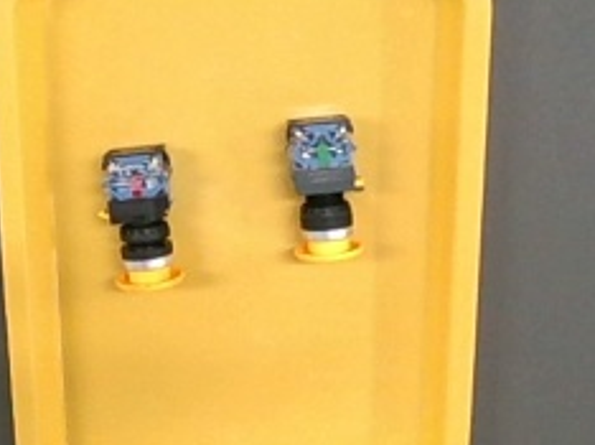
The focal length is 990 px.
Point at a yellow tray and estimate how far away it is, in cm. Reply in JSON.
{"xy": [278, 385], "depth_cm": 59.3}
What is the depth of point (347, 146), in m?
0.529
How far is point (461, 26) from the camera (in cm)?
51.6
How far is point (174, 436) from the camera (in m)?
0.602
